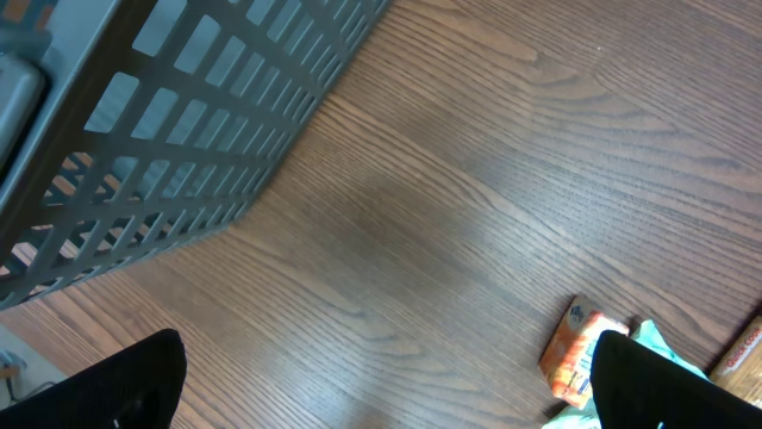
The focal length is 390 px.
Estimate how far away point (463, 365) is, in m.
0.36
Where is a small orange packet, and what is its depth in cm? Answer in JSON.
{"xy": [567, 358], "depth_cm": 29.7}
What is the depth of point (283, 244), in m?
0.39
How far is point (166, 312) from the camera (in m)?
0.41
